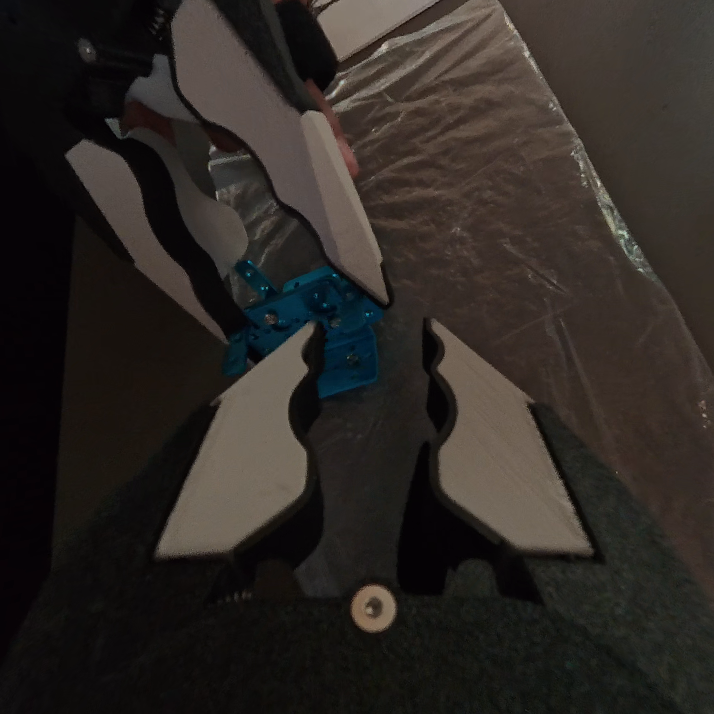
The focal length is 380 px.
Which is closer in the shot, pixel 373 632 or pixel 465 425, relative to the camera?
pixel 373 632

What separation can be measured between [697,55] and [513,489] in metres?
0.210

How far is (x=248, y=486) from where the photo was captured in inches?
2.91

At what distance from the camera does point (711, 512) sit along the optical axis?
116 mm

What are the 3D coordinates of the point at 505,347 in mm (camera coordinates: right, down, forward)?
(60, -3, 152)

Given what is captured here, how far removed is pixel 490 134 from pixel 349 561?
0.199 m

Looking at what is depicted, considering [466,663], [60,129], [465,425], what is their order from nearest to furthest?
[466,663] → [465,425] → [60,129]

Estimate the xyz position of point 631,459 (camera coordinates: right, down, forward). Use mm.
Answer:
(96, 36, 127)

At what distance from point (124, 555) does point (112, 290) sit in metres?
0.211

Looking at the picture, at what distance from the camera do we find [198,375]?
197 millimetres

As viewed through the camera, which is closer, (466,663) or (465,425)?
(466,663)

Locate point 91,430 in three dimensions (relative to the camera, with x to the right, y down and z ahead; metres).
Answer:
(-0.139, 0.039, 0.210)

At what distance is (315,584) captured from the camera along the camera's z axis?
151 millimetres

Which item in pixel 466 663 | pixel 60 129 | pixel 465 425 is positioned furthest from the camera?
pixel 60 129

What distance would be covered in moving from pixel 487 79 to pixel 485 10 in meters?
0.046

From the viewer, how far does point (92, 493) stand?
0.198 meters

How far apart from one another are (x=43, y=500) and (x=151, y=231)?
159mm

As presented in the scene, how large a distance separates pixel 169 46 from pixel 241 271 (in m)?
0.082

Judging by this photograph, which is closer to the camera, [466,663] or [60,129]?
[466,663]

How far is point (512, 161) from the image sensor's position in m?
0.172

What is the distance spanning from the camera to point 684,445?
12.3 centimetres

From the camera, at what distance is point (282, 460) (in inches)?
3.11

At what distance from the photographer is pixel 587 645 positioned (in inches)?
1.79
